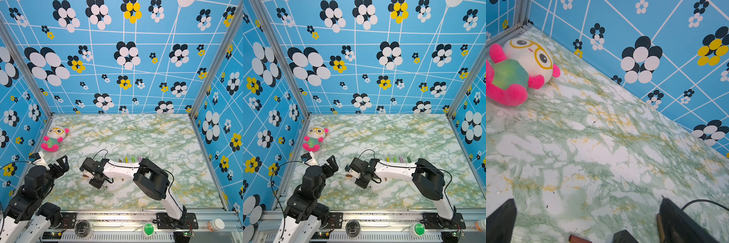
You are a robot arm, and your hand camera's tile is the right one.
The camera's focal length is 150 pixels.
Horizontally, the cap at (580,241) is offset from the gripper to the left.
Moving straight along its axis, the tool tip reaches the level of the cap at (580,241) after 0.081 metres.
